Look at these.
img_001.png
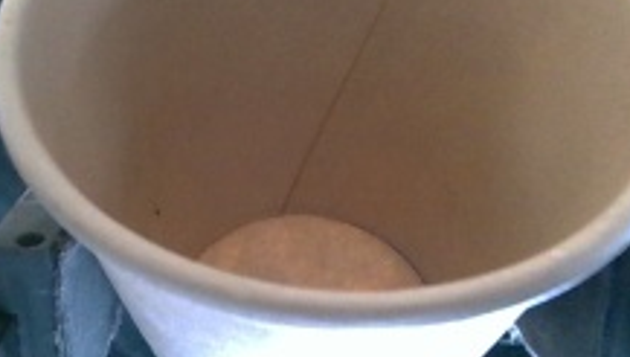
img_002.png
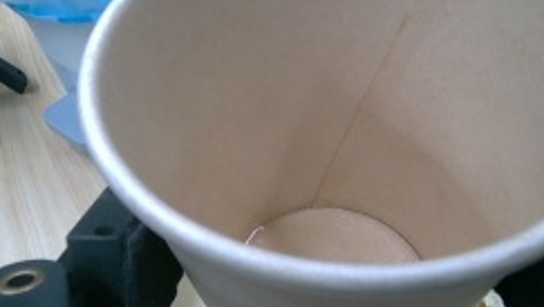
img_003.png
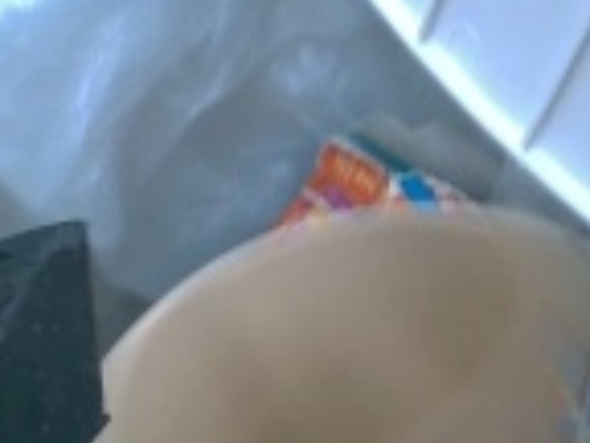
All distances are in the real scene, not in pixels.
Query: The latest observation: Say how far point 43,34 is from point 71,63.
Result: 0.009 m.
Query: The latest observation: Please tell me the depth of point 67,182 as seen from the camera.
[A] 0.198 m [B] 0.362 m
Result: [A]
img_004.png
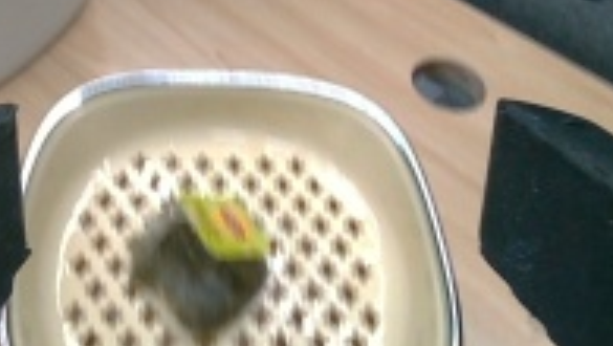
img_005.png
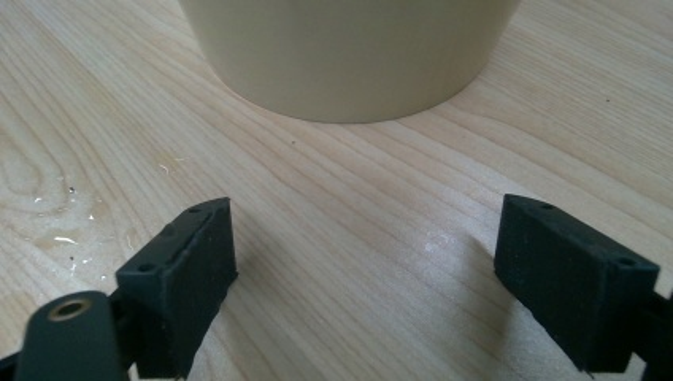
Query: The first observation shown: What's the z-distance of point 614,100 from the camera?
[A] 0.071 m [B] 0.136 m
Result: [A]
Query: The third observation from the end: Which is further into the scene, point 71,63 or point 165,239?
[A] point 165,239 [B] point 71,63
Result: [A]
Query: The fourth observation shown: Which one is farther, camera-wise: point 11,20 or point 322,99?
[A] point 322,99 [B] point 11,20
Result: [B]
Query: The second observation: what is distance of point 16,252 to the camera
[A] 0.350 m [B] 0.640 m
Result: [A]
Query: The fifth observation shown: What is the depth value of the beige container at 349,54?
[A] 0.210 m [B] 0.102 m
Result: [B]
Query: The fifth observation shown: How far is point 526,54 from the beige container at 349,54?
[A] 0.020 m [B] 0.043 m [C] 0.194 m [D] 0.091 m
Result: [D]
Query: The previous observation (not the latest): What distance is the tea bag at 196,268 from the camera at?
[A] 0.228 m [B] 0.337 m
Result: [A]
